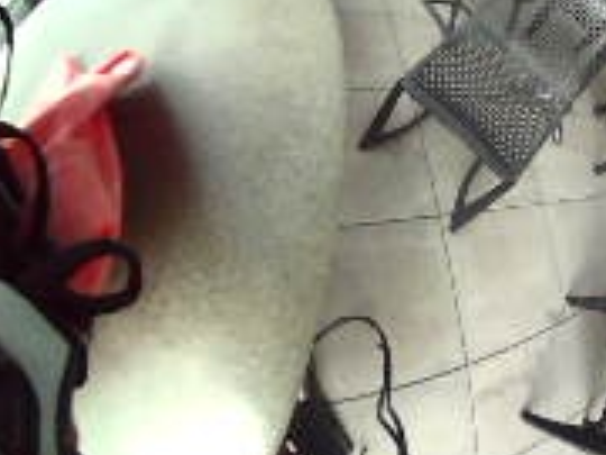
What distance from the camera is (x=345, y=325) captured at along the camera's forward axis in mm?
864

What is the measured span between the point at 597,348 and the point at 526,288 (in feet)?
2.596

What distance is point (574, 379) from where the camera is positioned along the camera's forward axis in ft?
2.439

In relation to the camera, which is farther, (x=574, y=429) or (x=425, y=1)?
(x=425, y=1)

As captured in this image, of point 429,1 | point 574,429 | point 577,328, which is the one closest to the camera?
point 574,429

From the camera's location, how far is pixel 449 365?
32.17 inches

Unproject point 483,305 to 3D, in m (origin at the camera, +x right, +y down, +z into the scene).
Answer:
(0.703, 0.322, 0.848)

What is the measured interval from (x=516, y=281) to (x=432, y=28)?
55.09 inches

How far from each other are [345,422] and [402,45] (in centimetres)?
167.6

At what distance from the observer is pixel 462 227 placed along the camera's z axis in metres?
0.904

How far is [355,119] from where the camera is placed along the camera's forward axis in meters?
0.987

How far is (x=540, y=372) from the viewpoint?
0.774 metres

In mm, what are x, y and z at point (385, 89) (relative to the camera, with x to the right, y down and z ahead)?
(330, -608, 1007)

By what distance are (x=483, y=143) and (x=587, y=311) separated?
128.9 centimetres

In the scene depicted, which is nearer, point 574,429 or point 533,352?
point 574,429

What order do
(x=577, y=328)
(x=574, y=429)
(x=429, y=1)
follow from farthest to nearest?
(x=429, y=1) → (x=577, y=328) → (x=574, y=429)

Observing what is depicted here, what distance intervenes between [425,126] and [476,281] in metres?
0.695

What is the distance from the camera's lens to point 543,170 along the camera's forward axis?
93.5 cm

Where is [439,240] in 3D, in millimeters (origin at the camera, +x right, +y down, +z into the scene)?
(515, 53, 899)

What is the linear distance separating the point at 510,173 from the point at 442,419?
964 mm

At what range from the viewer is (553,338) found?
0.795 meters

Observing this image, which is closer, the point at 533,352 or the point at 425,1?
the point at 533,352

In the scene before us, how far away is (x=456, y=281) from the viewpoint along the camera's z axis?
0.870m
